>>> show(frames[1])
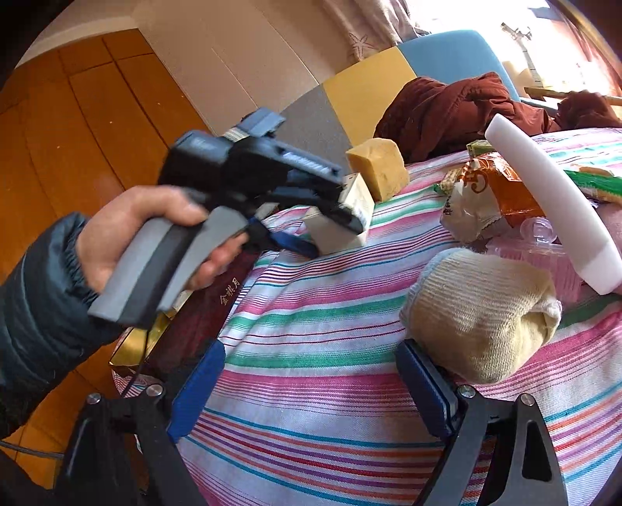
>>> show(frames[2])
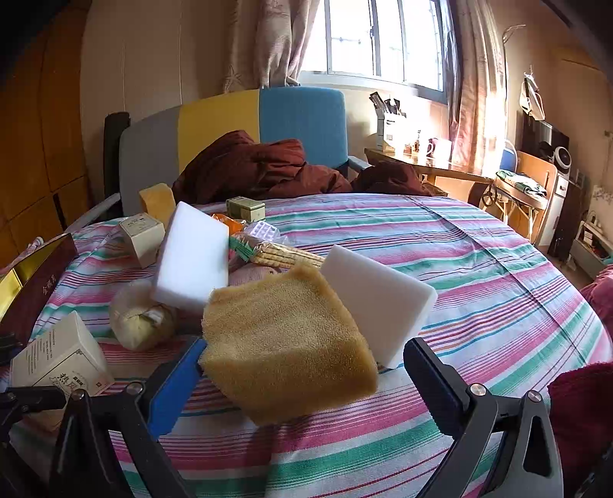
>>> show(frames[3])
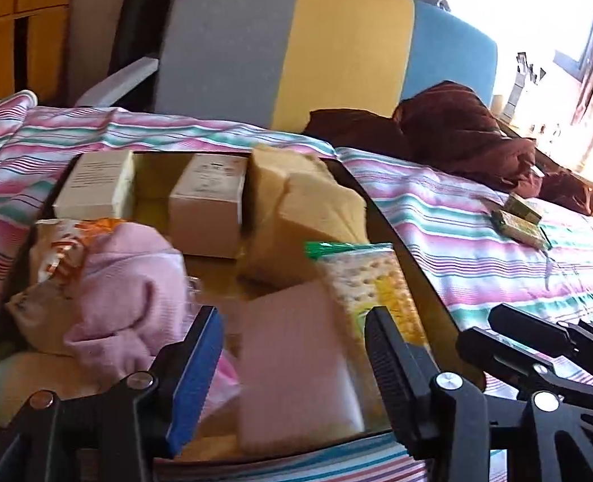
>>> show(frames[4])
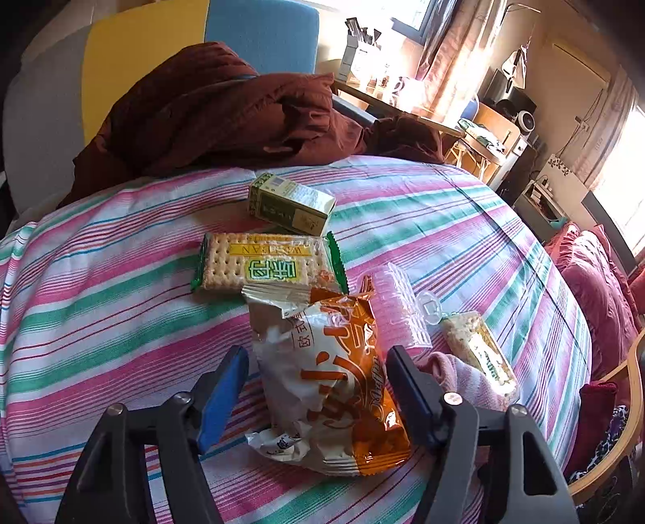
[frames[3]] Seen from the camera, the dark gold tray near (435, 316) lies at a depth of 215 mm.
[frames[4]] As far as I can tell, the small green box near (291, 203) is 191 mm from the camera.
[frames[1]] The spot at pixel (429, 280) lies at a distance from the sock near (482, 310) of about 35 mm.
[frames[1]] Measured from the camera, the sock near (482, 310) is 75 mm away.
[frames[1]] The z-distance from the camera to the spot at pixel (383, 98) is 702 mm.
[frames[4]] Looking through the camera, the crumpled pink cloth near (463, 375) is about 133 mm away.
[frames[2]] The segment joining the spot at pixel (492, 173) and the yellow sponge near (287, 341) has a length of 1730 mm.
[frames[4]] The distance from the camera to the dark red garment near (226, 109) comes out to 170 mm.
